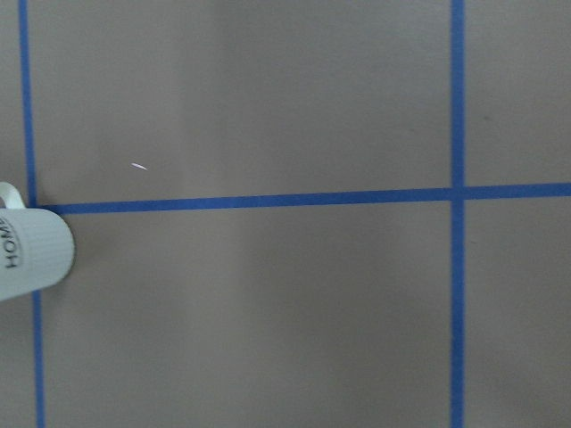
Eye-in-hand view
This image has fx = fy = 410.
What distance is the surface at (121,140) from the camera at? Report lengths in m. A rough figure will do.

Close to 0.38 meters.

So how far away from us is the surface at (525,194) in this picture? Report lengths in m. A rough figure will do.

The camera is 0.31 meters from the surface at (525,194).

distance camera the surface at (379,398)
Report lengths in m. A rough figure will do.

Roughly 0.34 meters.

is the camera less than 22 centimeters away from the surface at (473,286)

no

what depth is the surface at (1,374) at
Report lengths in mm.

Roughly 419 millimeters.

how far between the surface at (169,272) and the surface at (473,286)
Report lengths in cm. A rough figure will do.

I'd say 26 centimeters.

